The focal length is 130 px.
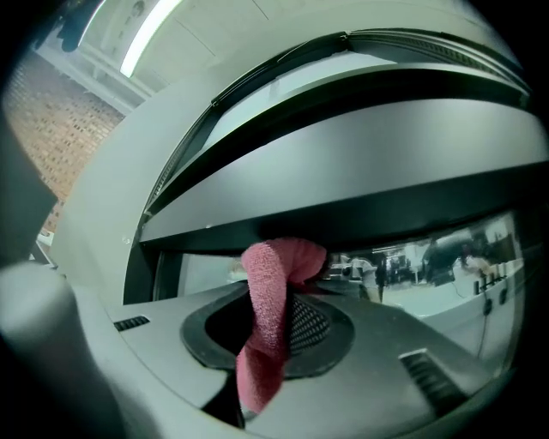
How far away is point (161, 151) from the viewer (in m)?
0.40

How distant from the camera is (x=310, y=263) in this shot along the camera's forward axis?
96mm

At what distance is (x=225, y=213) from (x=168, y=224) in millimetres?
117

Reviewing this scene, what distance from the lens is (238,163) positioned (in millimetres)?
80

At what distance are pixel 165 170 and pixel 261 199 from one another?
21.25 inches

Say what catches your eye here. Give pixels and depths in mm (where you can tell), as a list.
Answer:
- glass (446, 258)
- cloth (267, 318): 75 mm

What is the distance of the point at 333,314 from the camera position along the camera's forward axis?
0.05m

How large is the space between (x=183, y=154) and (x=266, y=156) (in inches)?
21.62

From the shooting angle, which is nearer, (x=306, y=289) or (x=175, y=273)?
(x=306, y=289)

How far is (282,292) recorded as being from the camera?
3.07 inches

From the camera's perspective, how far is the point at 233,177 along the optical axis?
0.08 m

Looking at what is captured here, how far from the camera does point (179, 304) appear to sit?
0.05m

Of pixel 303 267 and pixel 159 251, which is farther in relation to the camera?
pixel 159 251

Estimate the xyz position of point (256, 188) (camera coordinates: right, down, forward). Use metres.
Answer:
(-0.008, -0.014, 0.063)

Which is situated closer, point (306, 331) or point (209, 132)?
point (306, 331)

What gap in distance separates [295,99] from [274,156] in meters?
0.05

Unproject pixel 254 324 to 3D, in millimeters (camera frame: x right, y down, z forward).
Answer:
(-14, 78, 77)

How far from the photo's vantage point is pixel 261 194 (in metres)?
0.06
